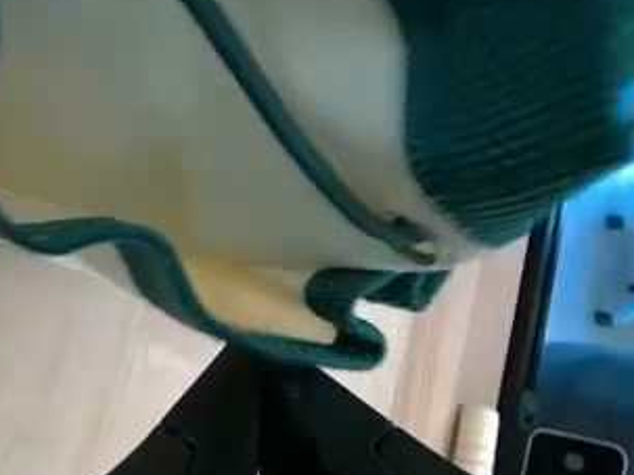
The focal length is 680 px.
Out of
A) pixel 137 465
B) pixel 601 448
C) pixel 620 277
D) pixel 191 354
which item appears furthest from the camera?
pixel 620 277

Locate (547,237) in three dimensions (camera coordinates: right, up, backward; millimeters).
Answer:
(125, 0, -409)

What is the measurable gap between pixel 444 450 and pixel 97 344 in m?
0.201

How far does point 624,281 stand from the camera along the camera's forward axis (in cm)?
290.7

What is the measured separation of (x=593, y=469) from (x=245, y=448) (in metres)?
0.318

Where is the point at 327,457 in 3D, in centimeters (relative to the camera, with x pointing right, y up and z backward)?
(0.1, -2.2, -6.9)

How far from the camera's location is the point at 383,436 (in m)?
0.074

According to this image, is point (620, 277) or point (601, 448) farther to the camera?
point (620, 277)

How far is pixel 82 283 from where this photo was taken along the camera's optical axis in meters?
0.183

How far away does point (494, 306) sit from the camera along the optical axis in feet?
1.212

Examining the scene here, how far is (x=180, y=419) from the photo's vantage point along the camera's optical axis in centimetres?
7.4

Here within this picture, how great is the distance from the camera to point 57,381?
0.576 ft

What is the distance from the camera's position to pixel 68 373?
0.178 meters

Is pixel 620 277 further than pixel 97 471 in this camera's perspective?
Yes

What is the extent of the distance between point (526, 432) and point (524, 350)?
0.143 ft

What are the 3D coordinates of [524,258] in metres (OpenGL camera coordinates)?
(0.109, -0.012, -0.395)

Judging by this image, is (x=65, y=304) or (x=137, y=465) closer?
(x=137, y=465)

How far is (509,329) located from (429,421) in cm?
8.5

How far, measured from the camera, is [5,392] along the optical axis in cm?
16.4

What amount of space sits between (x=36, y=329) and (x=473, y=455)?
223mm

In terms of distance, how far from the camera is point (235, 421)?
75mm

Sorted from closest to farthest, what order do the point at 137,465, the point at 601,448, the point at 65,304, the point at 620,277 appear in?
1. the point at 137,465
2. the point at 65,304
3. the point at 601,448
4. the point at 620,277
